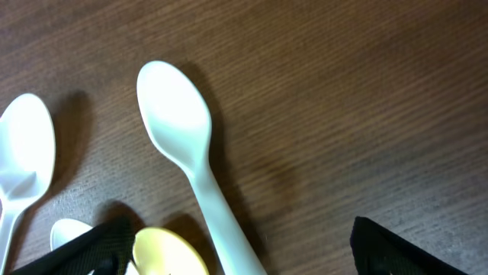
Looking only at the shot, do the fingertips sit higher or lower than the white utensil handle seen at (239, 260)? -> higher
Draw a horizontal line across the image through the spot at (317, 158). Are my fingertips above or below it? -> below
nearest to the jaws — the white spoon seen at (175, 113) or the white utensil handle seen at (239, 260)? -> the white utensil handle
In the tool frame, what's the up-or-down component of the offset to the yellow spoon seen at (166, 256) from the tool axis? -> down 38 mm
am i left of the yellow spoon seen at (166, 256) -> no
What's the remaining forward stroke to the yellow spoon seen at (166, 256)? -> about 18 mm
